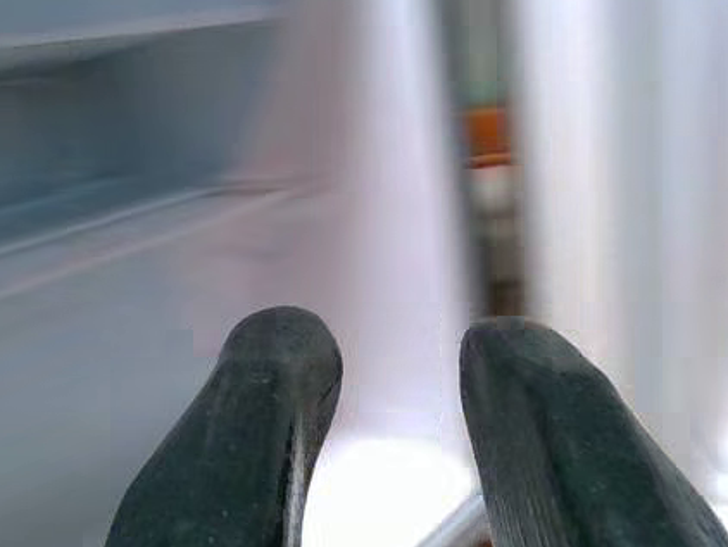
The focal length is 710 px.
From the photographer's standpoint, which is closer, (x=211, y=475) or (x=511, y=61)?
(x=211, y=475)

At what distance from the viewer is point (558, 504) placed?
0.209ft

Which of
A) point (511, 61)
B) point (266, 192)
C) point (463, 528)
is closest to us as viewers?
point (511, 61)

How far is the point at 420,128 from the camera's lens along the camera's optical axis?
0.374 metres

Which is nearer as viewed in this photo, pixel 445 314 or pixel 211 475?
pixel 211 475

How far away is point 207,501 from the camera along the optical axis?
0.059 metres

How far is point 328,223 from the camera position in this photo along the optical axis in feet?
1.434

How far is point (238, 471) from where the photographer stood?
0.203 feet

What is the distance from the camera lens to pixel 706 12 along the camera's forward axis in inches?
11.02

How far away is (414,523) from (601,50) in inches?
10.34

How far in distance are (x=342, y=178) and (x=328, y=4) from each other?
0.098 m

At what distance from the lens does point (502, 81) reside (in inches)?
13.29

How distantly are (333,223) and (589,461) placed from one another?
14.80 inches

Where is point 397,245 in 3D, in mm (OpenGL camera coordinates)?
(19, 16, -410)

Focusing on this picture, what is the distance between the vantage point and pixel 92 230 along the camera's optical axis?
405 millimetres

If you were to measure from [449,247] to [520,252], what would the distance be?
0.141ft

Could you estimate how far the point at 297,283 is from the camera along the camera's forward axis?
47.4 cm

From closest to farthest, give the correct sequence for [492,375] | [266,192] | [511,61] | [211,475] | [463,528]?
[211,475] < [492,375] < [511,61] < [463,528] < [266,192]

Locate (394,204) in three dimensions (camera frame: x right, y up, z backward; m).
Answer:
(0.017, 0.039, -0.402)

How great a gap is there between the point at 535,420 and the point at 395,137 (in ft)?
1.070

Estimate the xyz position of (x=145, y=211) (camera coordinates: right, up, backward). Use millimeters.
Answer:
(-136, 39, -431)

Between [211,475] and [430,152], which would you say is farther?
[430,152]

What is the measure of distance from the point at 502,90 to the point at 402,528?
9.45 inches
